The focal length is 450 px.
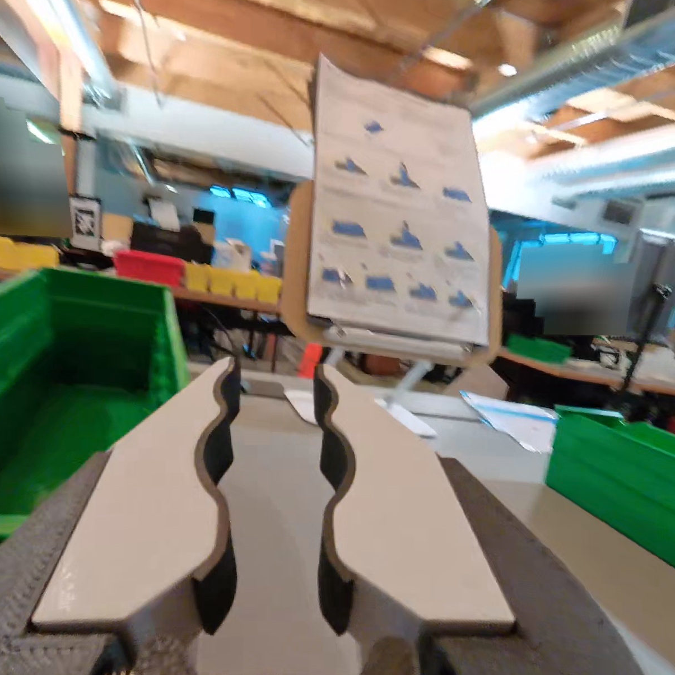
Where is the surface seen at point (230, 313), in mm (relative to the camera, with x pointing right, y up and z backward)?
(-518, 87, -2098)

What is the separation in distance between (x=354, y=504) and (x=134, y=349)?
36.6cm

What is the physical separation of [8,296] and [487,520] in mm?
293

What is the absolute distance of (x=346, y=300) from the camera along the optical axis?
2.096ft

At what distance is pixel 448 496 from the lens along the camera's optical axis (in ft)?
0.275

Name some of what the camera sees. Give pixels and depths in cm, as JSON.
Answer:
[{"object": "grey table", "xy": [271, 499], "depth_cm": 40.0}, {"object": "printed sheet", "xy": [393, 232], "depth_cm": 70.2}]

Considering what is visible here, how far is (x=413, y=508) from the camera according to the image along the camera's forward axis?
0.080 meters

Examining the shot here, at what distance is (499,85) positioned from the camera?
4.688 m

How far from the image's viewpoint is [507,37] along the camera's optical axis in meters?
4.940

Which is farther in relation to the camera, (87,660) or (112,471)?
(112,471)

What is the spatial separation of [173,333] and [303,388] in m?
0.587

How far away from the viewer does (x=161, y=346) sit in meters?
0.321

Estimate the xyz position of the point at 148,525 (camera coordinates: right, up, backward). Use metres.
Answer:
(-0.033, -0.033, -0.070)

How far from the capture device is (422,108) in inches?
33.41

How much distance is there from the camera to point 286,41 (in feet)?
17.810

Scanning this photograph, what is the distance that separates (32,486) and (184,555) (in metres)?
0.238
